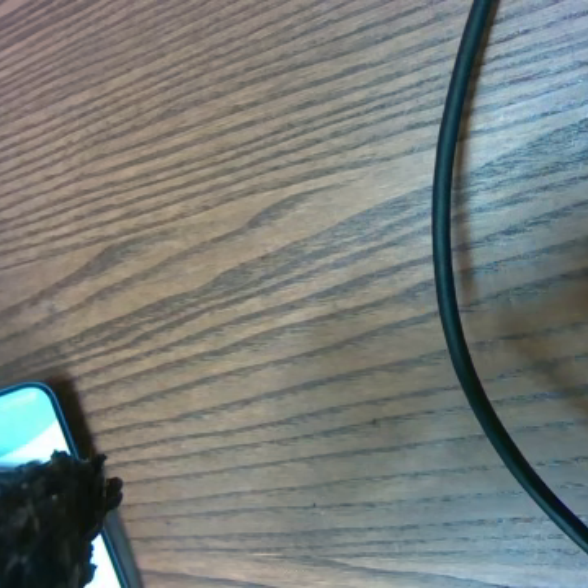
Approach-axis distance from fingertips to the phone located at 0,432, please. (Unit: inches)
~3in
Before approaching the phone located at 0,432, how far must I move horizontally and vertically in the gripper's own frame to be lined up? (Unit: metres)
Left by 0.14m; down by 0.06m
